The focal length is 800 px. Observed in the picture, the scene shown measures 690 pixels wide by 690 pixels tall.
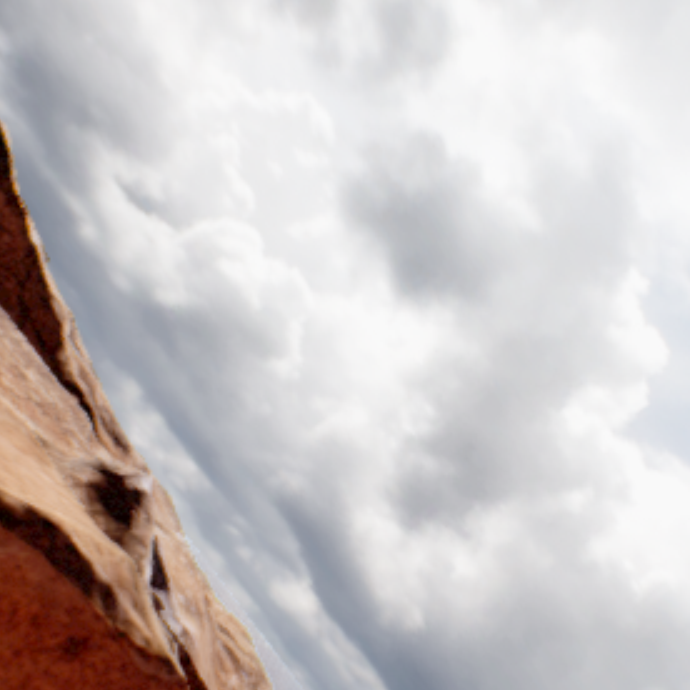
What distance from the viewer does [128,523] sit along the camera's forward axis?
2949cm

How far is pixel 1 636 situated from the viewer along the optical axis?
11432 millimetres

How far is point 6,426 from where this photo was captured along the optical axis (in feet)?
52.6

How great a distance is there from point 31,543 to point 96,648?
2.18m

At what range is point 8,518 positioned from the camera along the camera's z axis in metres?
11.4

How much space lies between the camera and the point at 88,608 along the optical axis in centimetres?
1226

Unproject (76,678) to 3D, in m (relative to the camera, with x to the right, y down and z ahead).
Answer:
(-3.92, 5.06, 12.38)

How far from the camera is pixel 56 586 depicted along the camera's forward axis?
11.8 meters

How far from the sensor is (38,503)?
12226mm

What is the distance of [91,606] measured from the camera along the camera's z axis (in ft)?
40.5

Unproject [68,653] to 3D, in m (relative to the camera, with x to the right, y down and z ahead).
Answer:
(-3.94, 4.59, 12.17)

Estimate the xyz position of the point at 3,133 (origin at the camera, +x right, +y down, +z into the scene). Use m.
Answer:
(-20.36, -12.58, 56.21)

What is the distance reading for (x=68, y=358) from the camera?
59145mm
